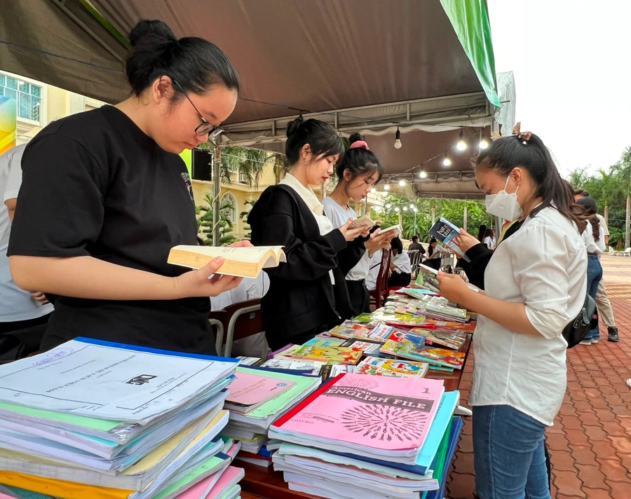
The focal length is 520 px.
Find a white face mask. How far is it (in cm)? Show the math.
Position in the image: (504, 204)
Edges: (486, 196), (521, 213)
Apparent span = sqrt((521 - 486)**2 + (213 - 196)**2) = 39 px
Actual span ~ 10.1 cm
Distance = focal length * actual span / apparent span = 520 * 10.1 / 39 = 134.7 cm
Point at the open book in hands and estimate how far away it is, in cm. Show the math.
Position in the image: (230, 256)
Edges: (170, 256), (286, 261)
Apparent span = sqrt((286 - 170)**2 + (261 - 256)**2) = 116 px
Actual span ~ 18.8 cm
Distance = focal length * actual span / apparent span = 520 * 18.8 / 116 = 84.3 cm
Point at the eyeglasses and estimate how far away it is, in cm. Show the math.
Position in the image: (204, 123)
Edges: (172, 78), (214, 138)
Apparent span = sqrt((214 - 172)**2 + (138 - 78)**2) = 73 px
Actual span ~ 14.3 cm
Distance = focal length * actual span / apparent span = 520 * 14.3 / 73 = 101.9 cm
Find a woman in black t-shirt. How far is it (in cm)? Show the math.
Position in the image: (126, 203)
Edges: (92, 335), (168, 29)
Apparent span = sqrt((168 - 92)**2 + (335 - 29)**2) = 315 px
Actual span ~ 53.9 cm
Distance = focal length * actual span / apparent span = 520 * 53.9 / 315 = 89.0 cm
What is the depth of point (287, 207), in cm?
152.9
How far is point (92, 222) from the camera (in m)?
0.81
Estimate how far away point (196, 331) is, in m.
0.98
